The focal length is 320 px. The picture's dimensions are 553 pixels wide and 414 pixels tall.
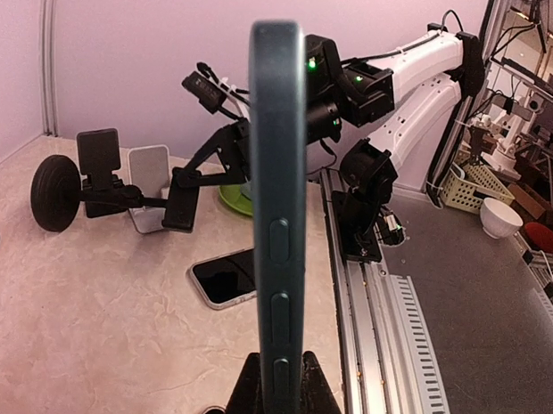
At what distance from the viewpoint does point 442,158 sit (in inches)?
27.08

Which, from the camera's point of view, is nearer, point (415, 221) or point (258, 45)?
point (258, 45)

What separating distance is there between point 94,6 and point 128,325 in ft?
2.245

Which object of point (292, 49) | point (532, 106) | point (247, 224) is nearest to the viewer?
point (292, 49)

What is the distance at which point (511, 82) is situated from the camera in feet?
1.823

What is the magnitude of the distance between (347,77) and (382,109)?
0.199 feet

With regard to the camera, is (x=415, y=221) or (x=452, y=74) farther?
(x=415, y=221)

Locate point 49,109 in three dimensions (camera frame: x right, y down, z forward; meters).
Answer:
(-0.599, -0.258, 0.655)

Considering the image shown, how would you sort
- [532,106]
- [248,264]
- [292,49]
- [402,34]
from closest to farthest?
[292,49]
[248,264]
[402,34]
[532,106]

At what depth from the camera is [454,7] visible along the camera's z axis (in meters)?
0.507

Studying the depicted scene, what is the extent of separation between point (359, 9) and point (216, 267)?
22.06 inches

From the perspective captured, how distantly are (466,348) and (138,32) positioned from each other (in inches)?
33.56

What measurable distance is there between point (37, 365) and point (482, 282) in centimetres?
68.9

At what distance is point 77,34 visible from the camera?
570 millimetres

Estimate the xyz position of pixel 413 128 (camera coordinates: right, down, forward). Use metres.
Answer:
(0.214, -0.123, 0.453)

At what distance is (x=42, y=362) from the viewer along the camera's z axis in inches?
9.42

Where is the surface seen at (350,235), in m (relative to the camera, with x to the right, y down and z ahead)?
(0.126, 0.048, 0.523)

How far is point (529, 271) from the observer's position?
0.550 metres

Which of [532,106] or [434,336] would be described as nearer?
[434,336]

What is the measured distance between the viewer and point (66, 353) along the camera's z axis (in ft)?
0.852

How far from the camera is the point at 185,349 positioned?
0.308 meters

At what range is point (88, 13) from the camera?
54.6cm

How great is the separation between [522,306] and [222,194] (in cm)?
60.6
